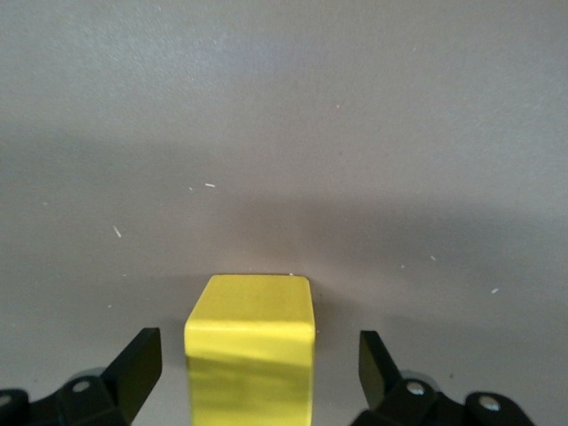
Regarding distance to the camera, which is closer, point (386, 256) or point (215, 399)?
point (215, 399)

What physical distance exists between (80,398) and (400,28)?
181 millimetres

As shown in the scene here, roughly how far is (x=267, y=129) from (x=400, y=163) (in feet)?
0.211

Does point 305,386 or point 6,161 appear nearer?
point 305,386

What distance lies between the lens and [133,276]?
178 mm

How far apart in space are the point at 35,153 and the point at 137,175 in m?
0.051

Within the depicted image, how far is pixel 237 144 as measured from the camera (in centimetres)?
16.2

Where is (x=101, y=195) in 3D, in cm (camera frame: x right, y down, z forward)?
(-9.1, -0.9, 16.9)

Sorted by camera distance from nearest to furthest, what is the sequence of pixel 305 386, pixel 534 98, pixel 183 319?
pixel 305 386 < pixel 534 98 < pixel 183 319

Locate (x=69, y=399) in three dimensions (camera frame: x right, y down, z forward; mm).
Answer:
(-64, 54, 100)

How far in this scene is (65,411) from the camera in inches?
3.78

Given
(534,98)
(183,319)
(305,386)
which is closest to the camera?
(305,386)

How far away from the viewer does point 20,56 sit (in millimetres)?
156

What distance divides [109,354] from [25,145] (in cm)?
11.8

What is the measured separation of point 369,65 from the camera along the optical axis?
152mm

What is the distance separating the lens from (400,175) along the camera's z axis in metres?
0.162

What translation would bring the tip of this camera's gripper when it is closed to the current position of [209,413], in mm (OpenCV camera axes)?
(-19, 19, -29)

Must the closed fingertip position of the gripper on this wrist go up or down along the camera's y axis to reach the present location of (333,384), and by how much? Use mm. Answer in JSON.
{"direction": "down", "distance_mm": 34}

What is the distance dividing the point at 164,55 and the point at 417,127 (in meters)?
0.120

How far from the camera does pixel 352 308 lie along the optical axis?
17.8cm

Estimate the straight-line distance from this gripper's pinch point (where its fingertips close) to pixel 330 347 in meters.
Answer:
0.041

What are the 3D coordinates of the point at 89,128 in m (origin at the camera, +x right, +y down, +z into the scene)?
(-0.094, -0.041, 0.162)

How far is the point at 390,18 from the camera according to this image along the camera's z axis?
0.485 feet

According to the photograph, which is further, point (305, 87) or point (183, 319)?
point (183, 319)

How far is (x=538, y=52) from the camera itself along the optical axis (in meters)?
0.149

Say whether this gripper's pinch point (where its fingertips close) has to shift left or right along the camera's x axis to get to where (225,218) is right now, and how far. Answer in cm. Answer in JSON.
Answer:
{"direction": "left", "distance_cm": 1.9}

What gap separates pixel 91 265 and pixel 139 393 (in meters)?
0.079
